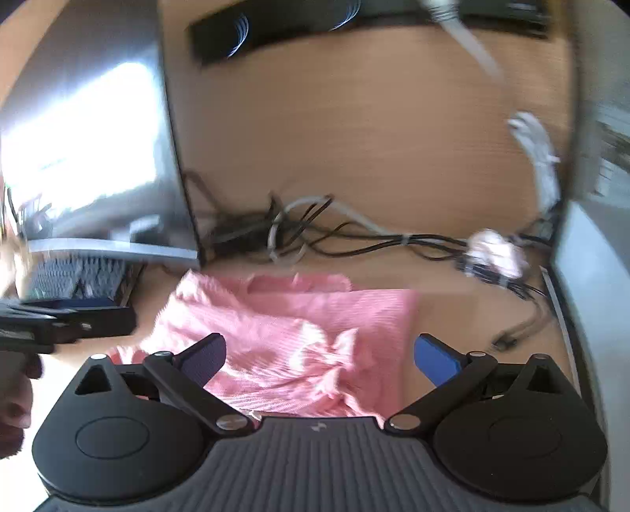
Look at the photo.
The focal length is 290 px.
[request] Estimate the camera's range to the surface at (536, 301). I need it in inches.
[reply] Approx. 10.5 inches
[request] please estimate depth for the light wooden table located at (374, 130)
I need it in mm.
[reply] Approx. 320 millimetres
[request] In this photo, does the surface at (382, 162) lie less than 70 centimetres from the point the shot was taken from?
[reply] Yep
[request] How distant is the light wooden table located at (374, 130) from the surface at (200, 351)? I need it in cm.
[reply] Approx. 31.5 centimetres
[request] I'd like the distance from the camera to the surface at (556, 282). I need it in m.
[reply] Approx. 0.249 metres
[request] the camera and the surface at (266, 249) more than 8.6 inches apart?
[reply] Yep
